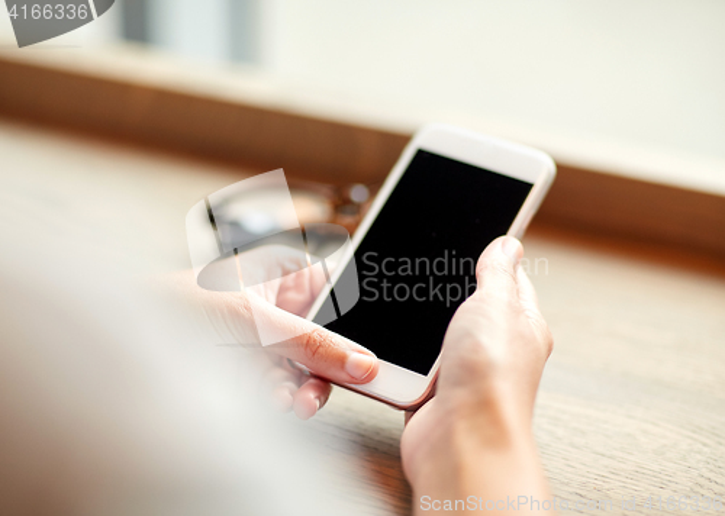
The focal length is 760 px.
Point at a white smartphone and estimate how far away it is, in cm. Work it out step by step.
Pixel: (429, 250)
Opposite edges: (351, 389), (493, 139)
Size in the image = sqrt((493 - 351)**2 + (389 - 139)**2) = 288 px
Physical size ~ 13.2 cm
Distance from the camera = focal length * physical size / size in the image = 760 * 13.2 / 288 = 34.8 cm
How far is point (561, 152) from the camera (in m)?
0.429
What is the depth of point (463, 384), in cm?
26.3
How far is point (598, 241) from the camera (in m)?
0.434
